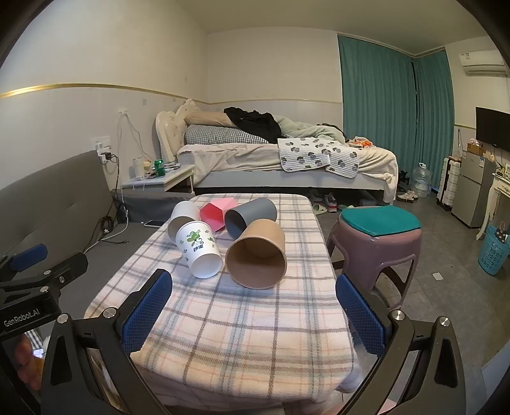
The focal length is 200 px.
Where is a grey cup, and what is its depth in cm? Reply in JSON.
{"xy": [264, 206], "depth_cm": 41.8}
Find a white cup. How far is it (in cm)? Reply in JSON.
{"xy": [197, 245], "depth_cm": 29.4}
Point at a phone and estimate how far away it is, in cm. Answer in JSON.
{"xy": [153, 223], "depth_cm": 91.2}
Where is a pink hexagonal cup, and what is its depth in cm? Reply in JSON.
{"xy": [213, 212], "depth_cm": 43.1}
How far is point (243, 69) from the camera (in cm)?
240.1
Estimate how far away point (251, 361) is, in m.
0.173
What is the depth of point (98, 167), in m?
0.812
